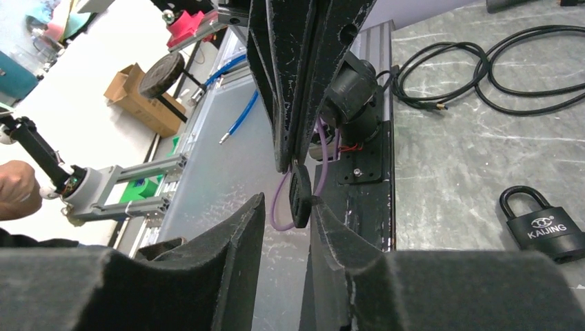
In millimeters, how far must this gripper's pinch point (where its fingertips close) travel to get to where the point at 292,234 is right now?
335

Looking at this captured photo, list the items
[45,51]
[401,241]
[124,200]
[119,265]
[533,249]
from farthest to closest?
[45,51] → [124,200] → [401,241] → [533,249] → [119,265]

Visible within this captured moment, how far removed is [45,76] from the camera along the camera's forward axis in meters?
2.117

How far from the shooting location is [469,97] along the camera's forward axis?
44.9cm

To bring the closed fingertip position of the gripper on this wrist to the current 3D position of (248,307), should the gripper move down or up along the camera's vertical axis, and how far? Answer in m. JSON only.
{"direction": "down", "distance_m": 0.030}

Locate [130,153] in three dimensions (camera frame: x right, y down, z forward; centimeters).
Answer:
(-140.9, -9.0, 250.9)

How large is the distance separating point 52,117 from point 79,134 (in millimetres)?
196

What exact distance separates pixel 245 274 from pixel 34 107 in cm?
266.7

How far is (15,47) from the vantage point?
214.9cm

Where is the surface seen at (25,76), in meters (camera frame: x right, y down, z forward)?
(-1.863, -0.602, 2.029)

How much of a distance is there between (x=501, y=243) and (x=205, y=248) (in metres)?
0.360

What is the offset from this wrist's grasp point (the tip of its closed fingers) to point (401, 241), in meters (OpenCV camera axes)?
(0.140, 0.081, 0.236)

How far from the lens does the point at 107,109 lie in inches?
94.89

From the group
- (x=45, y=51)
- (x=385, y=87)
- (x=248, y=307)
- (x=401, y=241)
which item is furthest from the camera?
(x=45, y=51)

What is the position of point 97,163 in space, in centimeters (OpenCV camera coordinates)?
(-153.8, -0.8, 228.0)

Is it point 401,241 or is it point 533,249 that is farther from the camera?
point 401,241

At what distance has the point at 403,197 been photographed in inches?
16.39

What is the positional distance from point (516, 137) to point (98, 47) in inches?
117.10

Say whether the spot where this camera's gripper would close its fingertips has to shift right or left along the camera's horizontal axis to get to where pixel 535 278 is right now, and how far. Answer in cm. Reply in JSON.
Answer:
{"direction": "right", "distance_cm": 3.1}

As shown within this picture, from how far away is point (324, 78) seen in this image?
141mm

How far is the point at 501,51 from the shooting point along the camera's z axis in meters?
0.463

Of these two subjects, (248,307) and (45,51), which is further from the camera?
(45,51)

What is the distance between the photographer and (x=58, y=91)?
216.0 centimetres

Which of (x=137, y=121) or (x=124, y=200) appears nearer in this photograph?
(x=124, y=200)

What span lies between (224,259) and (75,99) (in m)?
2.774

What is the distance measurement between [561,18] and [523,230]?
35.6cm

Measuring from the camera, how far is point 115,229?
2236 millimetres
